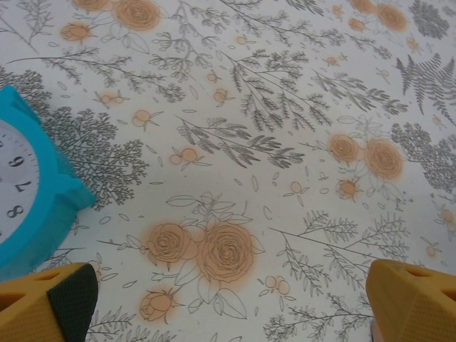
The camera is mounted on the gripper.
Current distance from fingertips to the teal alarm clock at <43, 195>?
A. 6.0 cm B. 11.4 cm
B.
